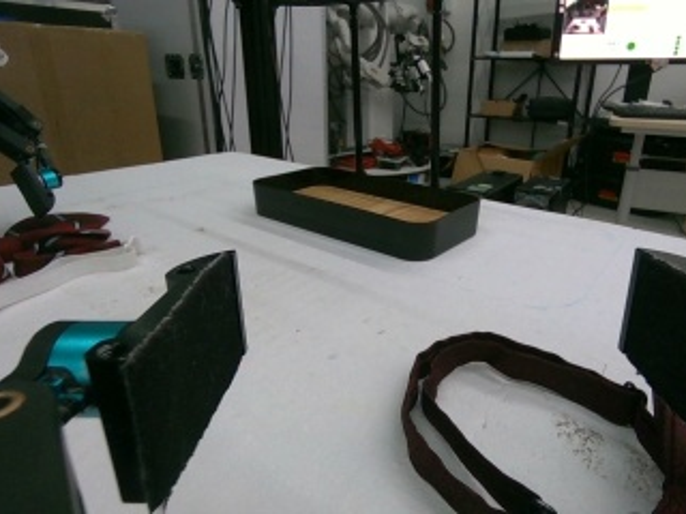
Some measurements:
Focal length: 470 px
Query: What's the range from the camera to the black tray @ [359, 230]?
[A] 36.3 cm
[B] 22.3 cm
Result: [A] 36.3 cm
Query: Let me know the depth of pixel [410, 48].
[A] 420.6 cm
[B] 293.2 cm
[C] 603.3 cm
[D] 204.4 cm
Result: [B] 293.2 cm
Query: camera to the dark strap @ [528, 375] distance pls
[A] 20.2 cm
[B] 59.4 cm
[C] 101.8 cm
[D] 34.7 cm
Result: [A] 20.2 cm
Query: Of the two, pixel [176, 61] and pixel [367, 219], which is closest to the camera?
[A] pixel [176, 61]
[B] pixel [367, 219]
Result: [B] pixel [367, 219]
Query: Using depth, how far is the dark strap @ [528, 375] from the black tray @ [359, 230]?
[A] 2.4 cm
[B] 9.5 cm
[C] 19.0 cm
[D] 4.7 cm
Result: [C] 19.0 cm
